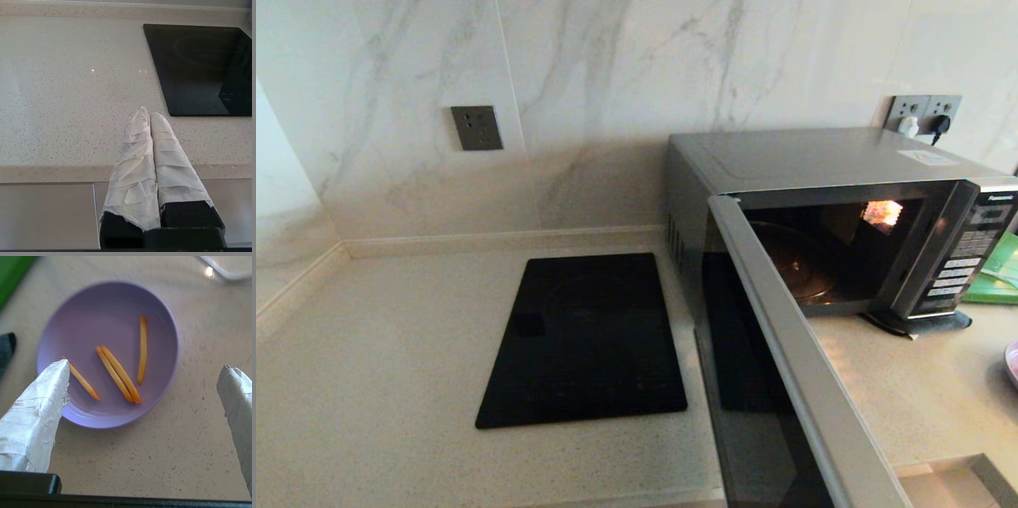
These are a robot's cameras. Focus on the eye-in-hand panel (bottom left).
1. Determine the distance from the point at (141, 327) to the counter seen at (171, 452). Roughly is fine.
~17 centimetres
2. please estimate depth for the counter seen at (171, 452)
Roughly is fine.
~28 centimetres
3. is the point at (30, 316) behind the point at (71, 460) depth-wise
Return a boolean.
true
